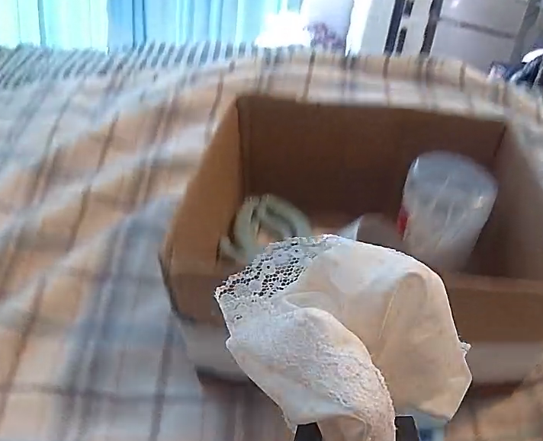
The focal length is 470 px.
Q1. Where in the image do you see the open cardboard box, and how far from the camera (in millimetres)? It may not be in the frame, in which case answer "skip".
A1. (x=520, y=303), 205 millimeters

